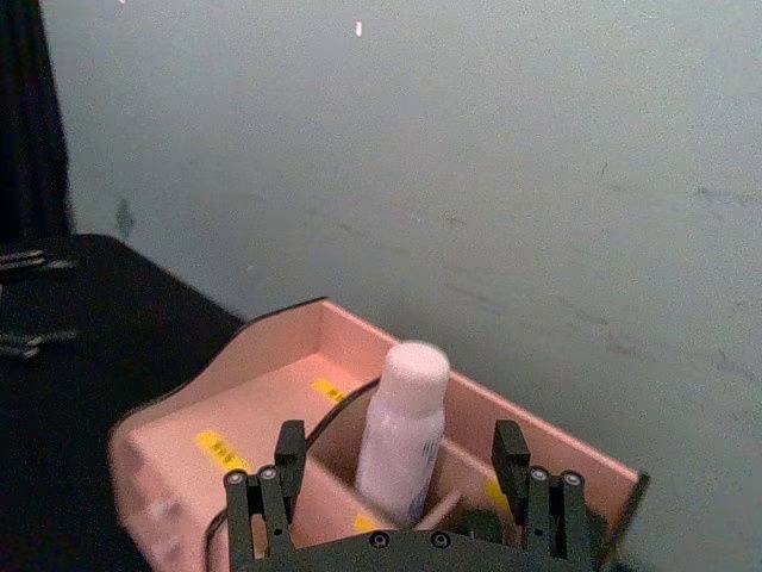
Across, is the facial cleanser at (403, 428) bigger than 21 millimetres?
Yep.

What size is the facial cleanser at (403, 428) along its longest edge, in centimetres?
10 centimetres.

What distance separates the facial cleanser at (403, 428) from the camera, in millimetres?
245 millimetres.

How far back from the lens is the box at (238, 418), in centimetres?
34 centimetres.

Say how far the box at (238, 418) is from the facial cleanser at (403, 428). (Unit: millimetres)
150 millimetres.

